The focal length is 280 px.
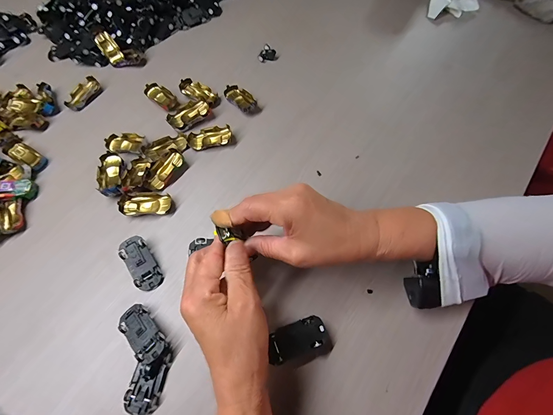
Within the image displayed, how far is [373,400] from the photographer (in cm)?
27.1

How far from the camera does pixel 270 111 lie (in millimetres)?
439

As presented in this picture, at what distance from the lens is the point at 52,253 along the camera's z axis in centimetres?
36.4

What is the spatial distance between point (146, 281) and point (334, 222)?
0.230 metres

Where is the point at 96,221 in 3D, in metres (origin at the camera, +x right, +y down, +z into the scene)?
(-0.236, 0.019, 0.373)

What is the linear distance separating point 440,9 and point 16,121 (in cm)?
74.9

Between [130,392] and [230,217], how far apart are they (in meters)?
0.205

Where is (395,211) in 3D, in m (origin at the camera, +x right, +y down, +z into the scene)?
(0.116, 0.004, 0.278)

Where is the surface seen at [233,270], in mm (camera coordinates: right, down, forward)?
(-38, 55, 246)

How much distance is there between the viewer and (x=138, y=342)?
29.4 cm

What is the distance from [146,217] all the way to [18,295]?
0.571 ft

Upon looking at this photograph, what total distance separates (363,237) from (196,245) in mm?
190

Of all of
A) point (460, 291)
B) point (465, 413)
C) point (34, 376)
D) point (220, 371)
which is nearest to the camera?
point (220, 371)

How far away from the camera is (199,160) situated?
15.89 inches

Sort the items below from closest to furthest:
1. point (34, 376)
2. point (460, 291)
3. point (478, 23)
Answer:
1. point (460, 291)
2. point (34, 376)
3. point (478, 23)

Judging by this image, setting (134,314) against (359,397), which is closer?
(359,397)

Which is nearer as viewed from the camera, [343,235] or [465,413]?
[343,235]

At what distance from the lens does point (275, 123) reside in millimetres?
427

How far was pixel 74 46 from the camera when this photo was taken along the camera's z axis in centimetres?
51.0

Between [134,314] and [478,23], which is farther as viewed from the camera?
[478,23]

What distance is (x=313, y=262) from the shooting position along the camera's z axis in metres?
0.247

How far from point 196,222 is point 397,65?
1.352 ft

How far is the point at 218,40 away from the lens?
51.6 centimetres
